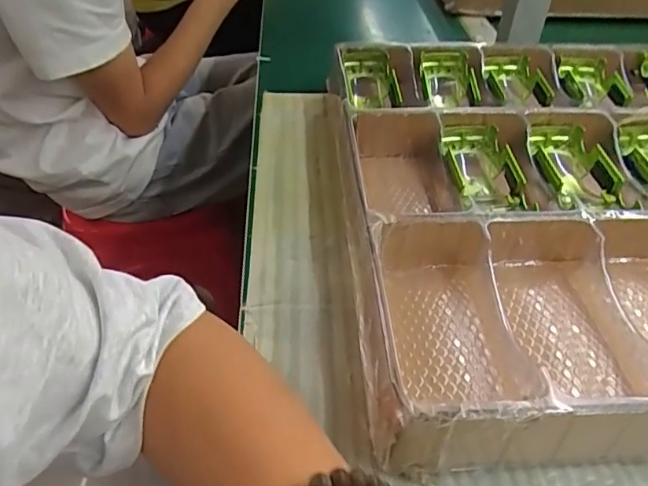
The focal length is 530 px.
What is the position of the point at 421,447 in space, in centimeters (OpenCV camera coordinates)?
(5.0, 10.6, 27.3)

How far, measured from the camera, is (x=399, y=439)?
0.890 feet

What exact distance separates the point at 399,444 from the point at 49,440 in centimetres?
16.7

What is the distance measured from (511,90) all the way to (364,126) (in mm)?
214

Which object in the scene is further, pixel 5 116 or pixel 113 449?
pixel 5 116

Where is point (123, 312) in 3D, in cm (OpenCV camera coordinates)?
(-9.4, 3.3, 24.7)

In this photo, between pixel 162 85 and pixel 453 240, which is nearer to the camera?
pixel 453 240

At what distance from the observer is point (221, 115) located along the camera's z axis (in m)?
0.785

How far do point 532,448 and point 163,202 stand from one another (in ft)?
2.208

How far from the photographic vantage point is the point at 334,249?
417mm

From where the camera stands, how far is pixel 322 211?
17.60 inches

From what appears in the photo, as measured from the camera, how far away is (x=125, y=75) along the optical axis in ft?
2.174

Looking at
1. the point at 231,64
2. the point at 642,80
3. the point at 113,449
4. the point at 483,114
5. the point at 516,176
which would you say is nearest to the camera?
the point at 113,449

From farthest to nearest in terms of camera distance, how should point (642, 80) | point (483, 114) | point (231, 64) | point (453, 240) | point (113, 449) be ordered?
point (231, 64) → point (642, 80) → point (483, 114) → point (453, 240) → point (113, 449)

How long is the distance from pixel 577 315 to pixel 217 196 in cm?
60.4

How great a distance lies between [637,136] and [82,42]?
1.893 feet

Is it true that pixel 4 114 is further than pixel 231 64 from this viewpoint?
No

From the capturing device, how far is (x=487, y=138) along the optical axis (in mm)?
483

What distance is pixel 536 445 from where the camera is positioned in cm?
28.0

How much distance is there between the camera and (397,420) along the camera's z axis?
0.268 metres

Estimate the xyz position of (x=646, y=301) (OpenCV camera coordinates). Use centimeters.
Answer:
(22.8, 4.2, 37.4)

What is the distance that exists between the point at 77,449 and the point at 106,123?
22.05 inches

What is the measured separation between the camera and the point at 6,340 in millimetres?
201
